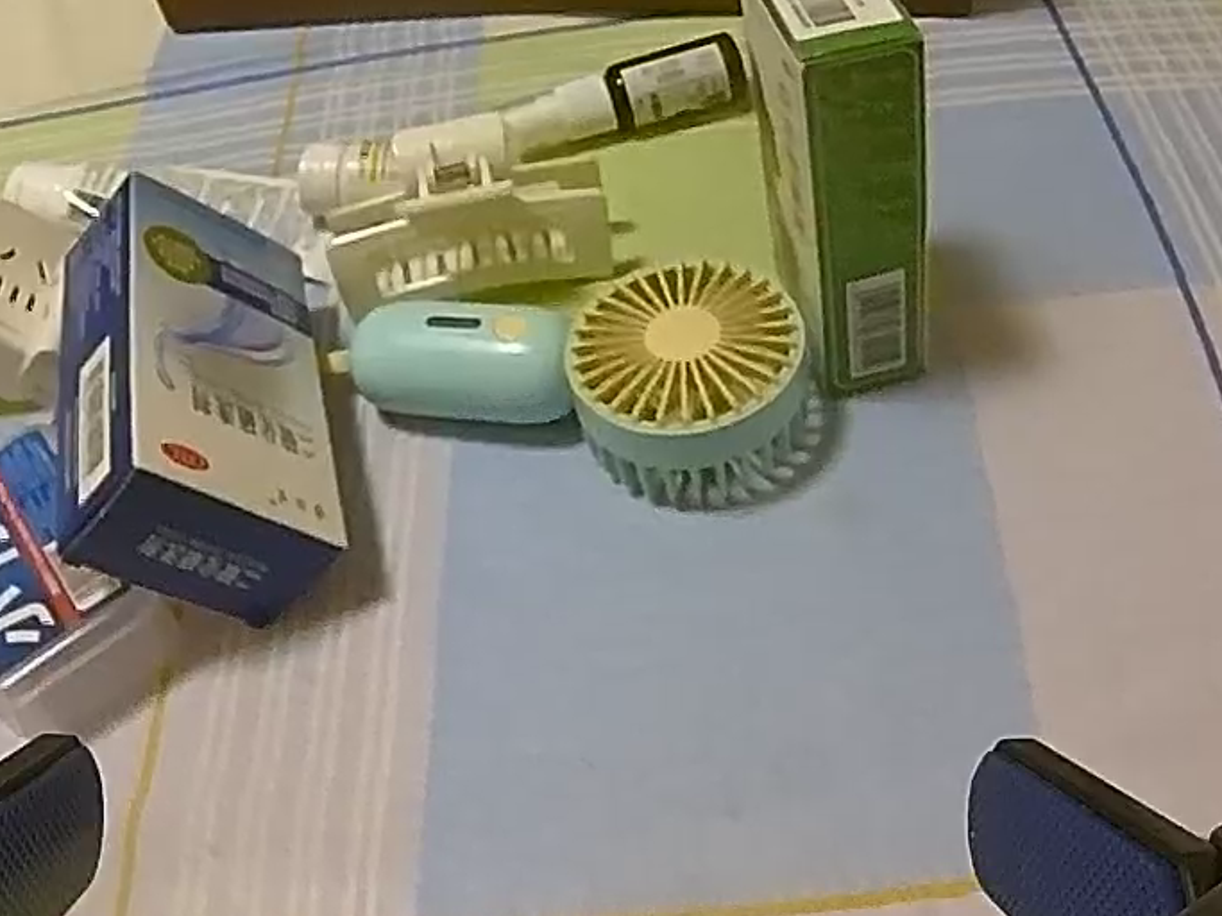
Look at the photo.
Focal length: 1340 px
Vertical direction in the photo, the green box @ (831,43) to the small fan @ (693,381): down.
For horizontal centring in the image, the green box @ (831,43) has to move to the left.
